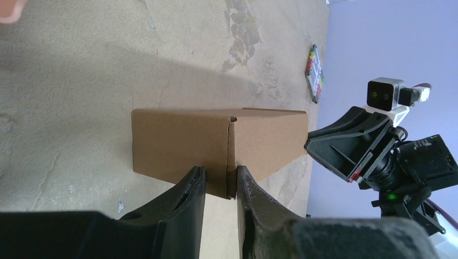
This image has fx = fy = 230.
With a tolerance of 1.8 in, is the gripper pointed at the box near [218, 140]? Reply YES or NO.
YES.
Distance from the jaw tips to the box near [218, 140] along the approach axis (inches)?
0.4 in.
